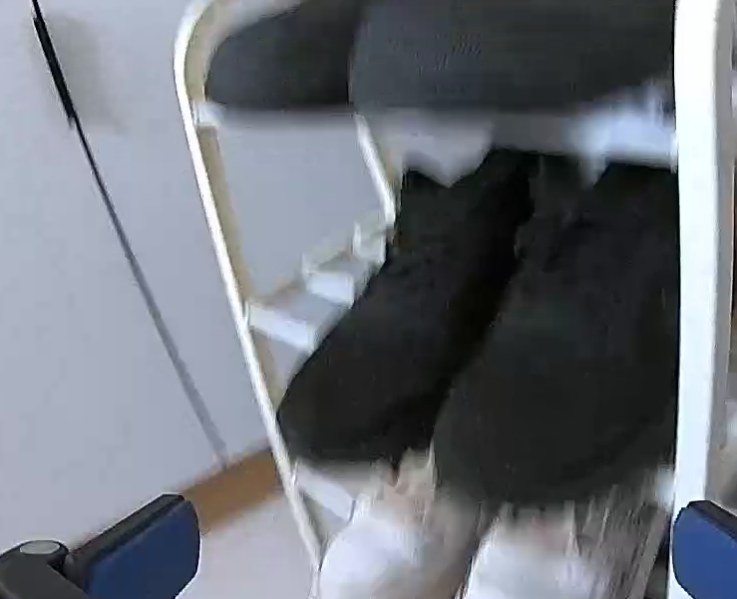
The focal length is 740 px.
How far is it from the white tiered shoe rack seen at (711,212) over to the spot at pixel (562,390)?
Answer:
0.114 m
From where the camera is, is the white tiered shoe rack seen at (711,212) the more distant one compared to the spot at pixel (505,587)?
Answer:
No
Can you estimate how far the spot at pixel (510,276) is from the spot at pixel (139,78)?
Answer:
0.493 m
